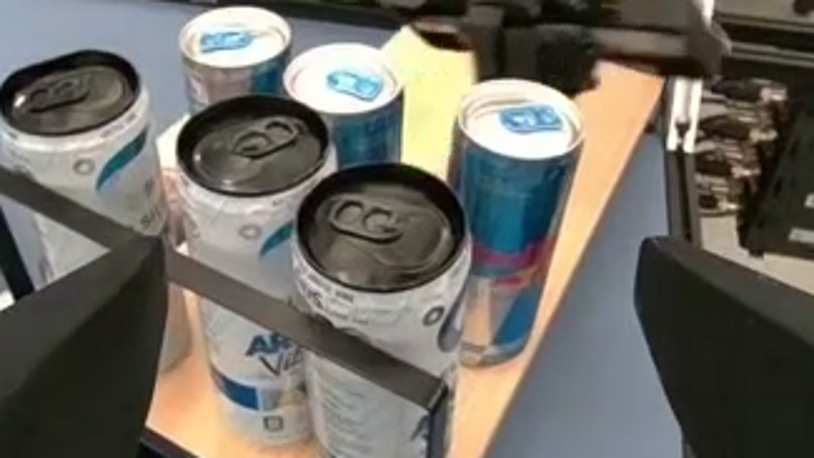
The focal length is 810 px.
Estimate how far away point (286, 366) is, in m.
0.324
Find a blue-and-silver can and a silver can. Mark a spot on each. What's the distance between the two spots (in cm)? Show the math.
Blue-and-silver can: pixel (339, 78), depth ≈ 36.7 cm
Silver can: pixel (239, 36), depth ≈ 39.3 cm
Difference across the image ≈ 5.3 cm
Depth difference = 39.3 - 36.7 = 2.6 cm
Distance = √(difference across the image² + depth difference²) = √(5.3² + 2.6²) = 5.9 cm
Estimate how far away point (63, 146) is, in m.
0.305
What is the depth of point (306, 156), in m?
0.293
